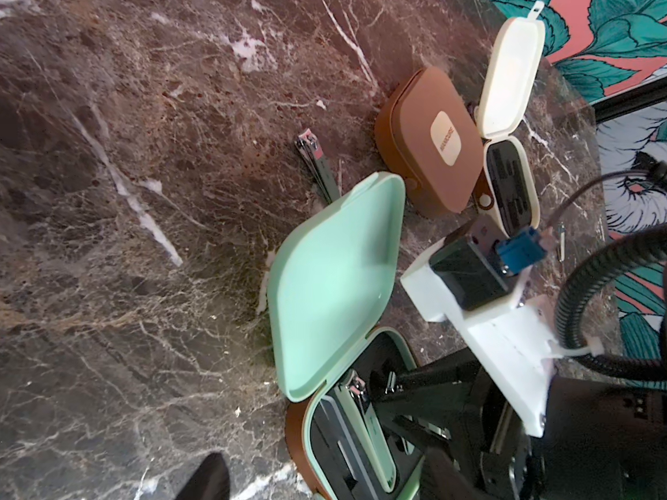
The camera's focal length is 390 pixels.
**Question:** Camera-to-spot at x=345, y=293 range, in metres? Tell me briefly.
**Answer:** Depth: 0.224 m.

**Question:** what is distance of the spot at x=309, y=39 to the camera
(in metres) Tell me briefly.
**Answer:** Roughly 0.297 m.

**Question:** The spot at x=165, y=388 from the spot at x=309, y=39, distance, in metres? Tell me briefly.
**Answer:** Looks like 0.248 m.

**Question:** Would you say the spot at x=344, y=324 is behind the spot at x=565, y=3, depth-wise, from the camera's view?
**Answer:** no

